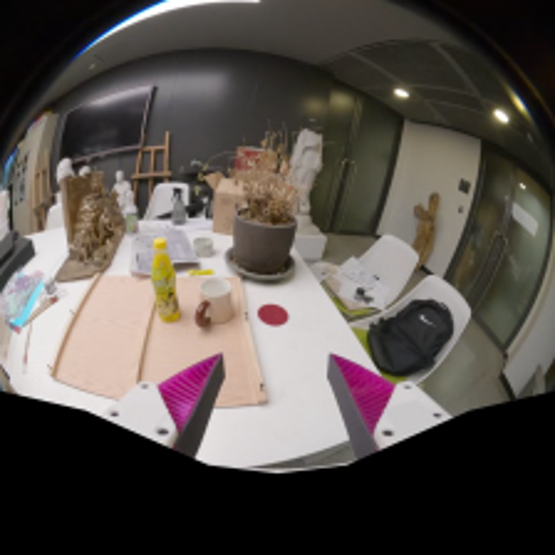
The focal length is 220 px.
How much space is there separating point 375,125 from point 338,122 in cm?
80.5

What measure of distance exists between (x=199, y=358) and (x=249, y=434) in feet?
0.693

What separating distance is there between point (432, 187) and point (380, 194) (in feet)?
3.598

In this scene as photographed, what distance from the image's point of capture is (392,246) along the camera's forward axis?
53.51 inches

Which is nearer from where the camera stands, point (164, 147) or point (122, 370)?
point (122, 370)

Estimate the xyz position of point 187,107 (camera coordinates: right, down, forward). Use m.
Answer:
(-1.067, -1.984, 1.763)

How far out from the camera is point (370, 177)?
3.308m

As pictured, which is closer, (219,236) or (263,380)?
(263,380)

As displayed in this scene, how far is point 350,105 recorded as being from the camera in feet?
7.989

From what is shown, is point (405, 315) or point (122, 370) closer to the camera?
point (122, 370)

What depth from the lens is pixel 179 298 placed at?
0.610m

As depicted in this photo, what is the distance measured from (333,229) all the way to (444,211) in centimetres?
205.4

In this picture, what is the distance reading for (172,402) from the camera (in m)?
0.086

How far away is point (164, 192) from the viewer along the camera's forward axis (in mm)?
1713

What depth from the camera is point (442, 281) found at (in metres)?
0.908

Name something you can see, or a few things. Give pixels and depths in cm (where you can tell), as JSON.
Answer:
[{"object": "yellow bottle", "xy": [167, 278], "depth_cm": 45.6}, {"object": "round red coaster", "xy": [273, 315], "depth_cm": 62.4}, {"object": "dried bouquet", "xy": [95, 231]}, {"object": "tan mat", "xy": [112, 335], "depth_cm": 42.6}, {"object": "white table", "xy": [278, 360], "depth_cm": 49.3}, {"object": "small pale cup", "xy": [214, 296]}]

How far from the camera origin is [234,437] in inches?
12.31

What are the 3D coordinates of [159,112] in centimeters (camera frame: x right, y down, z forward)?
(-139.2, -193.3, 166.4)
